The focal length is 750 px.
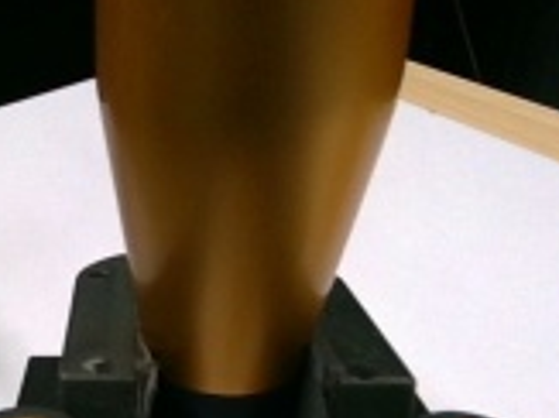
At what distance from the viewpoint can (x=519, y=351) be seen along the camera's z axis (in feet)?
0.993

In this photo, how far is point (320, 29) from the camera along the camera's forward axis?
0.054 meters

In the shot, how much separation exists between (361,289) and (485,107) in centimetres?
24.4

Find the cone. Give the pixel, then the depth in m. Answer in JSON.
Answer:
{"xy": [252, 107], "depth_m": 0.055}

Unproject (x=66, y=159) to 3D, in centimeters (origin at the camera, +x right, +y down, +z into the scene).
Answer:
(-12.7, -3.0, 43.3)

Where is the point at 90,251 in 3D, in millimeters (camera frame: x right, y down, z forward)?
(-92, 21, 354)

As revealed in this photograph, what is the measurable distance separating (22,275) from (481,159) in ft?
0.827

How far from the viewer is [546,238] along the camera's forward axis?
36.9 cm

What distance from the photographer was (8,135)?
1.511ft

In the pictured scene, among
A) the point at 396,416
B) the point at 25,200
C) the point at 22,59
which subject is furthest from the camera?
the point at 22,59

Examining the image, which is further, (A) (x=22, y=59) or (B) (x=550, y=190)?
(A) (x=22, y=59)

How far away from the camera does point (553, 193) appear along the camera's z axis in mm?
402

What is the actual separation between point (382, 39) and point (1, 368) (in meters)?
0.265

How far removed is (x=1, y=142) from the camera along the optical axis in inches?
17.88

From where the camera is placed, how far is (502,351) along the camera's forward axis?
30.3 cm

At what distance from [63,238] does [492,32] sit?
47.59 inches

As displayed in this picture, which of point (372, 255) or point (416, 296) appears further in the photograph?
point (372, 255)

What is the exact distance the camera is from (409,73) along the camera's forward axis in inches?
22.99
